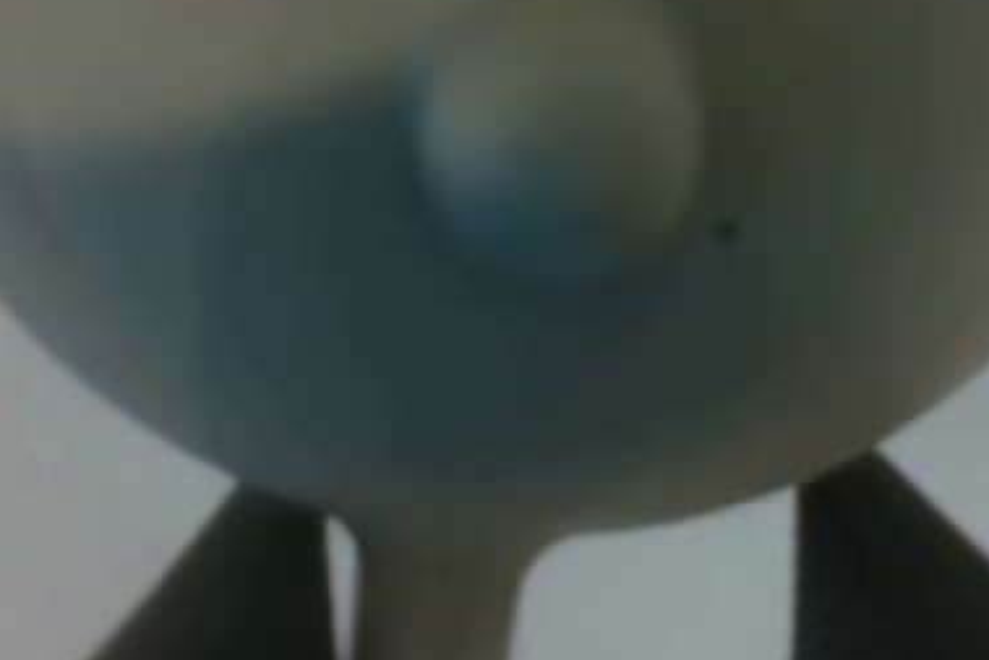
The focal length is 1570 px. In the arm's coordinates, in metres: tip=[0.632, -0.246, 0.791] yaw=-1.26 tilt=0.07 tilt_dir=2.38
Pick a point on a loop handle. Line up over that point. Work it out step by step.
Loop handle: at (431, 650)
Going straight down, the gripper lands at: (561, 232)
Gap right in the image ≈ -0.008 m
Gap up in the image ≈ 0.002 m
Image right, in the arm's axes = (cos(yaw), sin(yaw)) = (cos(-1.26), sin(-1.26)) = (0.306, -0.952)
Image up, in the arm's axes = (-sin(yaw), cos(yaw)) = (0.952, 0.306)
Move = gap right · image right + gap up · image up = -0.008 · (0.306, -0.952) + 0.002 · (0.952, 0.306) = (-0.001, 0.008) m
Target = tip + move = (0.632, -0.246) + (-0.001, 0.008) = (0.631, -0.238) m
Distance to move = √((-0.001)² + 0.008²) = 0.008 m
Lined up to begin with (within 0.02 m)? 0.008 < 0.02, so yes
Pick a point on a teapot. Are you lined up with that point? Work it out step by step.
Teapot: at (497, 24)
Going straight down, the gripper lands at: (561, 232)
Gap right in the image ≈ -0.003 m
Gap up in the image ≈ 0.049 m
Image right, in the arm's axes = (cos(yaw), sin(yaw)) = (cos(-1.26), sin(-1.26)) = (0.306, -0.952)
Image up, in the arm's axes = (-sin(yaw), cos(yaw)) = (0.952, 0.306)
Move = gap right · image right + gap up · image up = -0.003 · (0.306, -0.952) + 0.049 · (0.952, 0.306) = (0.046, 0.018) m
Target = tip + move = (0.632, -0.246) + (0.046, 0.018) = (0.678, -0.228) m
Distance to move = √(0.046² + 0.018²) = 0.049 m
Lined up (within 0.02 m)? 0.049 ≥ 0.02, so no
